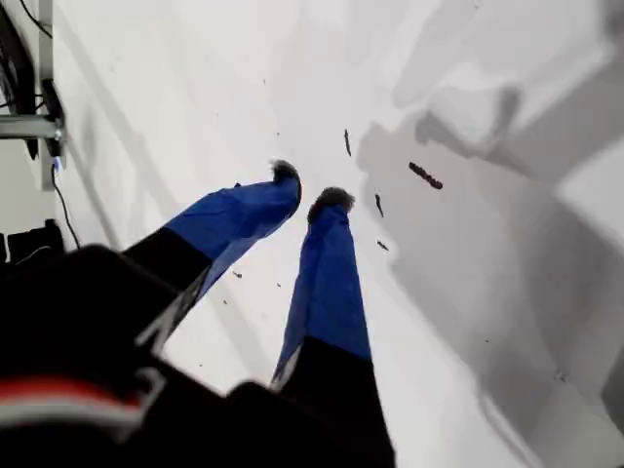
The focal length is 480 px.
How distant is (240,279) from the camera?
0.968ft

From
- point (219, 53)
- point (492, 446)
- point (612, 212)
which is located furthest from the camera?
point (219, 53)

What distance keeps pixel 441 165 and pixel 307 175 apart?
2.93 inches

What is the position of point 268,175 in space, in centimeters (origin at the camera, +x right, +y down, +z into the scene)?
(-2.1, -3.2, 25.4)

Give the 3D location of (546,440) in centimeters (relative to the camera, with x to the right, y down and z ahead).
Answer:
(8.2, 7.1, 16.6)

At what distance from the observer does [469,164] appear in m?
0.17

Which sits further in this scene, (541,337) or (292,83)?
(292,83)

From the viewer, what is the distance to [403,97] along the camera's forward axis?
183 mm

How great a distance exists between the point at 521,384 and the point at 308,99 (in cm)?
14.7

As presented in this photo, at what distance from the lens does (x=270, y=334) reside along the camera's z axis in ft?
0.92

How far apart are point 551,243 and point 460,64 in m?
0.07

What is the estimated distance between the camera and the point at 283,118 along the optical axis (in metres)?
0.24

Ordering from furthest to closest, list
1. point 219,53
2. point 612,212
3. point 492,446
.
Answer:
point 219,53 > point 492,446 > point 612,212

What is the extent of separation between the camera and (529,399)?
168mm

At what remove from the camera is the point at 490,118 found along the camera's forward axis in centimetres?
15.8

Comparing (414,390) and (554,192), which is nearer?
(554,192)

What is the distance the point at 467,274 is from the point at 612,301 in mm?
47

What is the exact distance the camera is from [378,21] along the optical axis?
0.19 metres

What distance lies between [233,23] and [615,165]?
196mm

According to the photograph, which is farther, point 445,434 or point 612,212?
point 445,434

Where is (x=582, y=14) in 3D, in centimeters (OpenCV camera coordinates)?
(7.4, -5.9, 13.0)

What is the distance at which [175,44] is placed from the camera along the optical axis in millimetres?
302

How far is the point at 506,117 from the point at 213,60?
0.18m
